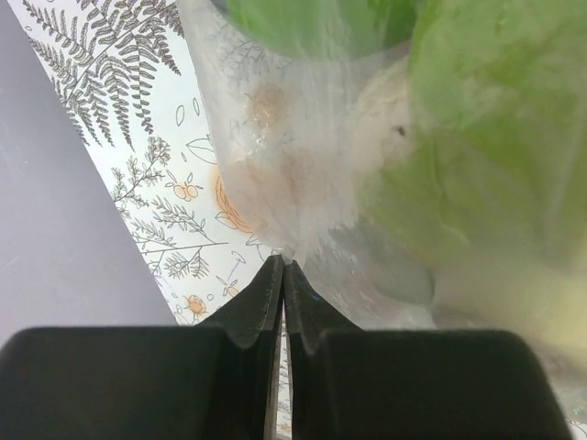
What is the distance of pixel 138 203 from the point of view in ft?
0.817

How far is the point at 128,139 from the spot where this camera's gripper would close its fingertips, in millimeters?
139

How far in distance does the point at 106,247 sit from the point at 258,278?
0.226 metres

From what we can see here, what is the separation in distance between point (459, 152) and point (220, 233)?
14.6cm

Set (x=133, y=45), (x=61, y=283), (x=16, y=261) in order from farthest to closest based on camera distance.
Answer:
(x=61, y=283) > (x=16, y=261) > (x=133, y=45)

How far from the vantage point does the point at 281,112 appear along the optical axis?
0.172 meters

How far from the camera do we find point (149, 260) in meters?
0.277

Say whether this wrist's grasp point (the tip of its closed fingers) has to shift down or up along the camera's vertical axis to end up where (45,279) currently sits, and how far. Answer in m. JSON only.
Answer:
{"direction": "down", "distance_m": 0.023}

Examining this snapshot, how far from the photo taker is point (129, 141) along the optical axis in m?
0.222

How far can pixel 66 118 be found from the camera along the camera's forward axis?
24.2 centimetres

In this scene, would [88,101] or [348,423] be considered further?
[88,101]

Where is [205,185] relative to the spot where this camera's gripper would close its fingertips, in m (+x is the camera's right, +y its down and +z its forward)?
(-0.046, -0.040, 0.061)

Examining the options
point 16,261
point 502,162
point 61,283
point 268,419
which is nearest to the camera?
point 268,419

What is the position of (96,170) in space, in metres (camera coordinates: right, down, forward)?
(-0.134, -0.038, 0.253)

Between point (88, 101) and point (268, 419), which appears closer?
point (268, 419)

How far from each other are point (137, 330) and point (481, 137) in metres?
0.122

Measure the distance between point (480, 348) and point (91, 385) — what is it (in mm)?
35

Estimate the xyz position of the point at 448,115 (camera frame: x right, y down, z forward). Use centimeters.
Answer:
(5.5, -3.6, 12.0)

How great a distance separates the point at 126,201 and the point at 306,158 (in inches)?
5.81

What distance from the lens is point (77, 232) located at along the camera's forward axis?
279 mm

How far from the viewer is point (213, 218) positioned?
0.221m

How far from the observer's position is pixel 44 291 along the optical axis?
25.8 centimetres

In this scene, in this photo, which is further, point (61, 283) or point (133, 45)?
point (61, 283)

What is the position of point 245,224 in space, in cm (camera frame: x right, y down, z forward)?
(-2.4, 0.0, 21.0)

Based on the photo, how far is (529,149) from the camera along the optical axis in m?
0.114

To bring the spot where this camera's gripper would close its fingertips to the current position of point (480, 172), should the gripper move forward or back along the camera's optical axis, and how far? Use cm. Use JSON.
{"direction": "back", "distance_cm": 2.6}

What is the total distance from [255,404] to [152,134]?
187mm
